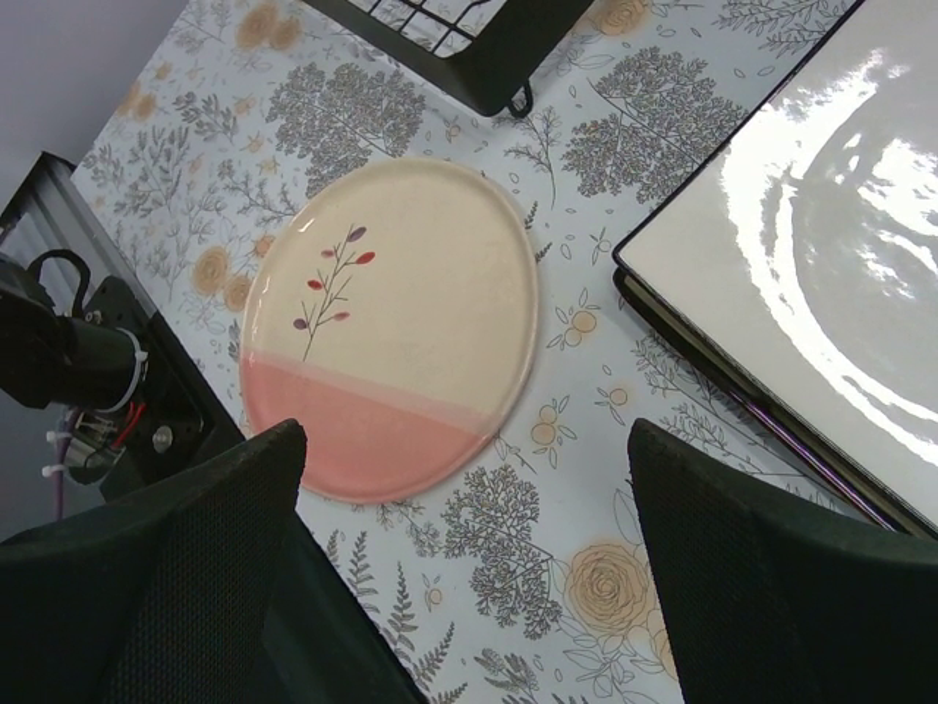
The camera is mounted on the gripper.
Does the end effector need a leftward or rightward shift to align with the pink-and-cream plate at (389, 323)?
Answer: left
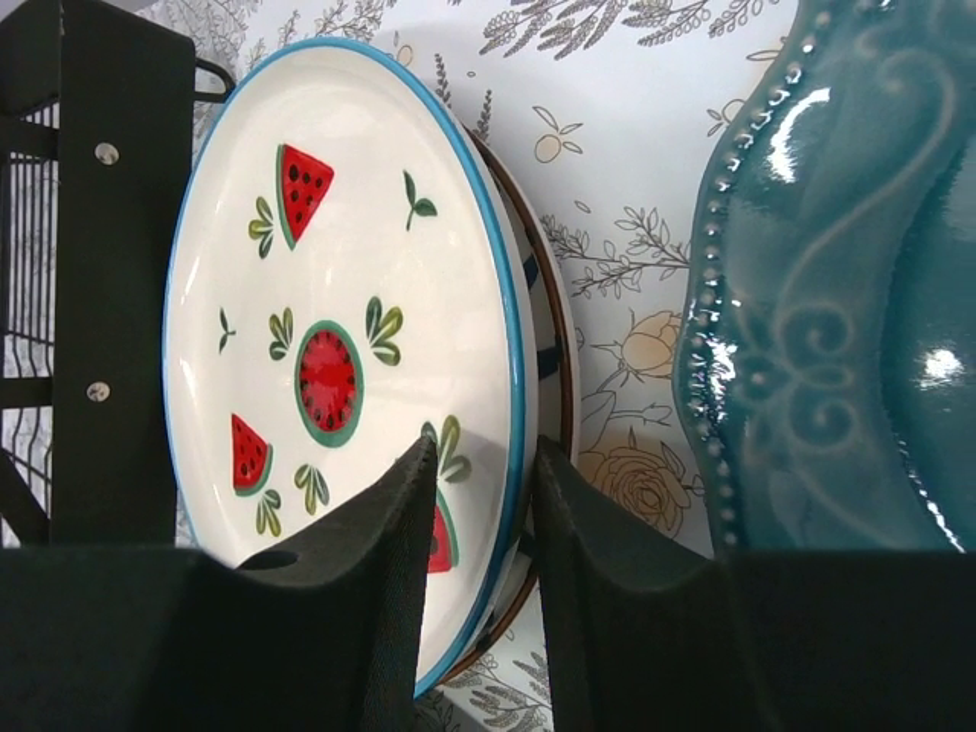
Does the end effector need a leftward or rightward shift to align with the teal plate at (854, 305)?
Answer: right
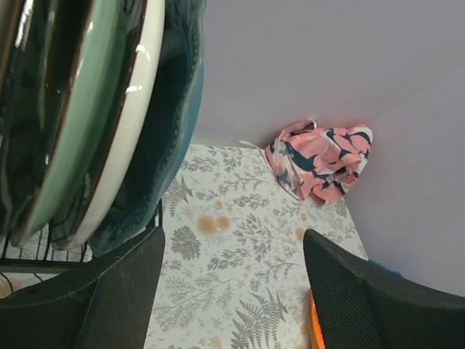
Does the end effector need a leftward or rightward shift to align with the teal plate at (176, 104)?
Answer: left
